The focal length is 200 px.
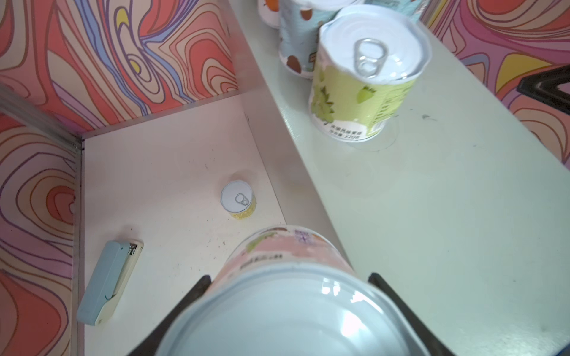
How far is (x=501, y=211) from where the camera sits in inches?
6.21

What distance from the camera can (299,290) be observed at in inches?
2.42

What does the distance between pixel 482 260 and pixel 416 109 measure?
0.422ft

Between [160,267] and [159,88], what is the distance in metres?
0.460

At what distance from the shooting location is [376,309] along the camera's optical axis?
0.204ft

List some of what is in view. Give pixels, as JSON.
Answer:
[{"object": "pink can", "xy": [278, 255]}]

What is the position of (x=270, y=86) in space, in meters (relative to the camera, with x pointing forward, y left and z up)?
(0.202, 0.017, 0.083)

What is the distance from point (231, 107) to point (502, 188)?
2.037 ft

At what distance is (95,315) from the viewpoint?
15.04 inches

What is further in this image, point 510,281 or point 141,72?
point 141,72

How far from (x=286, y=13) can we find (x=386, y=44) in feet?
0.285

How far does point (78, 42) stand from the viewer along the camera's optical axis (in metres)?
0.437

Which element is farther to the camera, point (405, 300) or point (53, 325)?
point (53, 325)

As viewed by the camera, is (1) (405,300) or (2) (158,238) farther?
(2) (158,238)

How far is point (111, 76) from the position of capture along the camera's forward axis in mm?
512

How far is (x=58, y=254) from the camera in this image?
1.545ft

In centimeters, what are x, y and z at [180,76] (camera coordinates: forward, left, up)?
(57.8, 31.0, 26.6)

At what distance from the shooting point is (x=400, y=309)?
6.5cm
